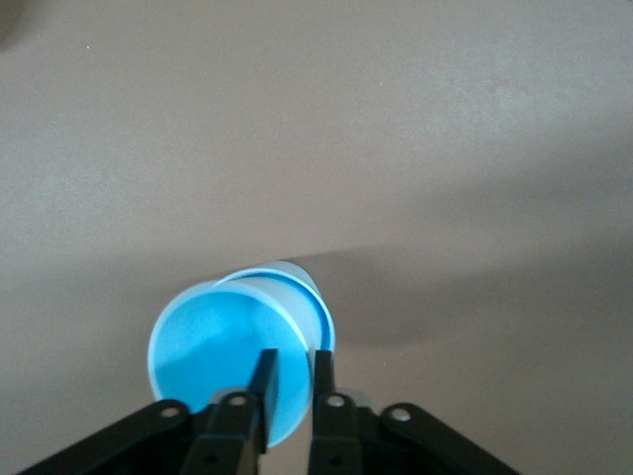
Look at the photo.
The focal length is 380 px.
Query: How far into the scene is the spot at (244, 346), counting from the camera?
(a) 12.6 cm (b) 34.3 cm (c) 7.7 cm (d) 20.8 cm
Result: (d) 20.8 cm
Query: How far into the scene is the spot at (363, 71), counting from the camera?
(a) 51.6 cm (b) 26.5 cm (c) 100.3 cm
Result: (b) 26.5 cm
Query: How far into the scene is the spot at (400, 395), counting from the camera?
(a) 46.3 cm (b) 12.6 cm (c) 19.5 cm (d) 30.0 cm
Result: (d) 30.0 cm
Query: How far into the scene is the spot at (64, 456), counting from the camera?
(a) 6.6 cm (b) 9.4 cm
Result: (b) 9.4 cm
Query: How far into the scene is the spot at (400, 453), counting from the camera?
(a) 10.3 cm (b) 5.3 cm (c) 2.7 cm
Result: (a) 10.3 cm
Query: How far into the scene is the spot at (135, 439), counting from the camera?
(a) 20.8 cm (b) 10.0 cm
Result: (b) 10.0 cm
